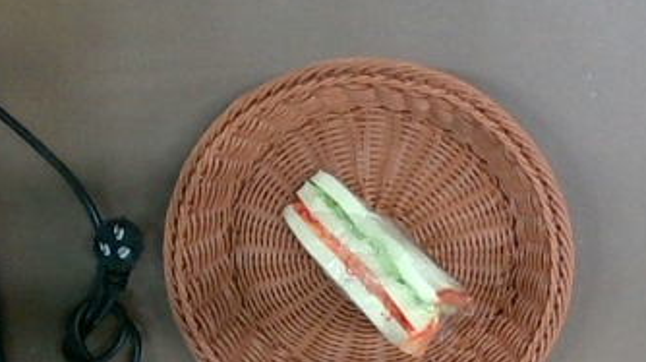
Q: Can you see the sandwich? (yes/no)
A: Yes
